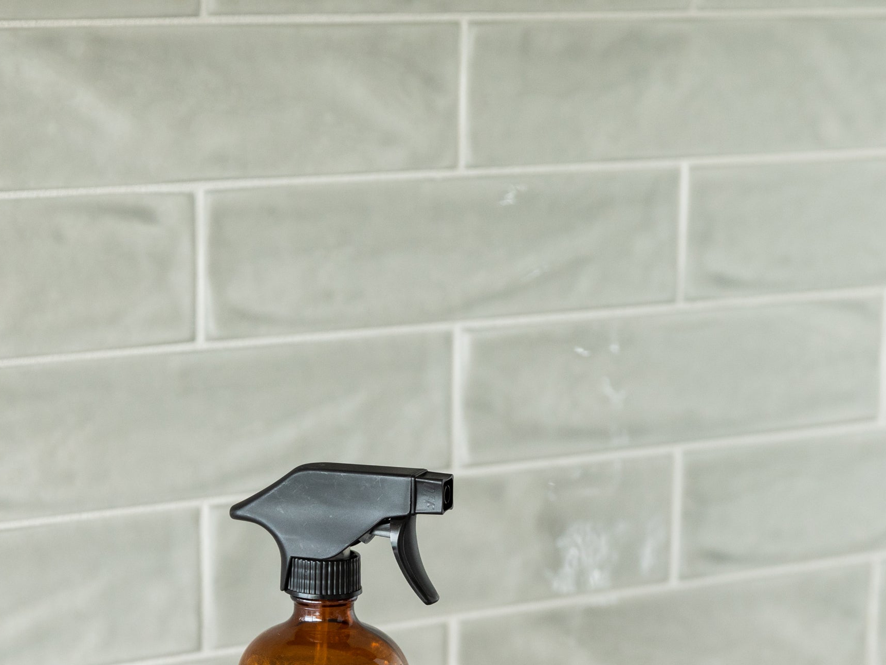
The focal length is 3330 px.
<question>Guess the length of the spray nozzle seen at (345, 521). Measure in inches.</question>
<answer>3.5in</answer>
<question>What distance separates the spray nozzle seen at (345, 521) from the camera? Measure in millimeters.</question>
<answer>1386mm</answer>
